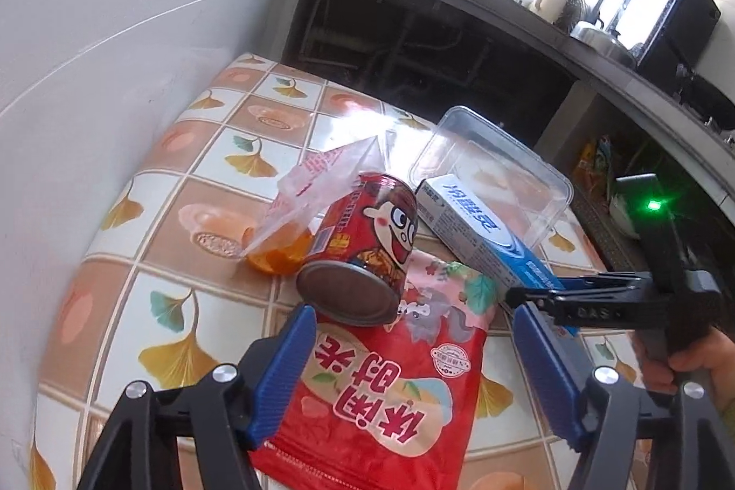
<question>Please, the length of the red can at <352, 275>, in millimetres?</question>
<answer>102</answer>
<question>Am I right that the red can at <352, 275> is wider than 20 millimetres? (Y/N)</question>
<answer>Y</answer>
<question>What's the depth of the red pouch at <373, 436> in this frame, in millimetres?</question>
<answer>160</answer>
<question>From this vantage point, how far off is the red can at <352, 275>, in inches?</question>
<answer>7.0</answer>
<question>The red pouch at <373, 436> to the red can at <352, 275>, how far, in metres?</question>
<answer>0.095</answer>
